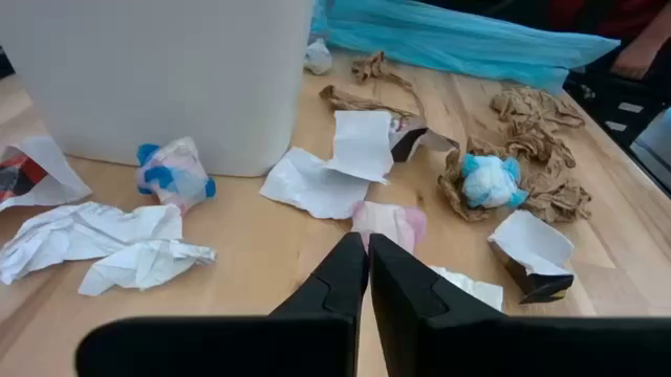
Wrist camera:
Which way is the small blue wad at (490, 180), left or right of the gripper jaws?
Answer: right
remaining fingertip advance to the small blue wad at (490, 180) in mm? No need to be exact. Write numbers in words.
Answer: one hundred seventy-four millimetres
